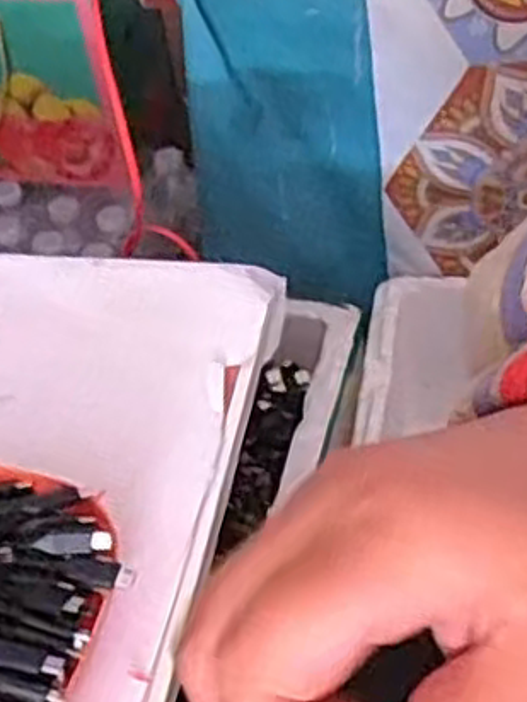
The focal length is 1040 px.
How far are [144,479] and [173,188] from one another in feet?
2.345

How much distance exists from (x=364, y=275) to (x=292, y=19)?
0.267 meters

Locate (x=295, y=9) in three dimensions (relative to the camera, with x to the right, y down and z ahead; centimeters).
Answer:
(2.5, -26.9, 79.8)

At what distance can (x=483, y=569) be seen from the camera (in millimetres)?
215

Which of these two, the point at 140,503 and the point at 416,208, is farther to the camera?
the point at 416,208

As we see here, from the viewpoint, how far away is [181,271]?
559 millimetres

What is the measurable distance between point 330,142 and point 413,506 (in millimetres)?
714

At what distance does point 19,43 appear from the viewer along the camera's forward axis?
38.97 inches

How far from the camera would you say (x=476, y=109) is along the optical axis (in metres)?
0.831

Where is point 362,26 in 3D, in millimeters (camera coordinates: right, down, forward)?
(78, -256, 800)

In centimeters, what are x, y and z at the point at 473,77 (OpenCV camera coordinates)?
(16.7, -21.7, 80.7)

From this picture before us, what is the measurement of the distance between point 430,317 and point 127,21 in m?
0.415

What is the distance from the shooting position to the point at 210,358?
51.8cm

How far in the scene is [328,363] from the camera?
0.914m

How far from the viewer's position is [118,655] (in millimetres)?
412

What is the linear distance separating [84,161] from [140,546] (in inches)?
27.78

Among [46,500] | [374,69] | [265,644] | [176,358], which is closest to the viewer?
[265,644]

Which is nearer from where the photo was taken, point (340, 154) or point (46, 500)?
point (46, 500)

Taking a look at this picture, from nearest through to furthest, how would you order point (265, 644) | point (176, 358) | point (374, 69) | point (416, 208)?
point (265, 644)
point (176, 358)
point (374, 69)
point (416, 208)

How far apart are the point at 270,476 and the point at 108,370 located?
404 millimetres

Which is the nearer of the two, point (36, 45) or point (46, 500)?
point (46, 500)

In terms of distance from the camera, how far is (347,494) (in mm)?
222

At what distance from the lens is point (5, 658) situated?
0.381 m
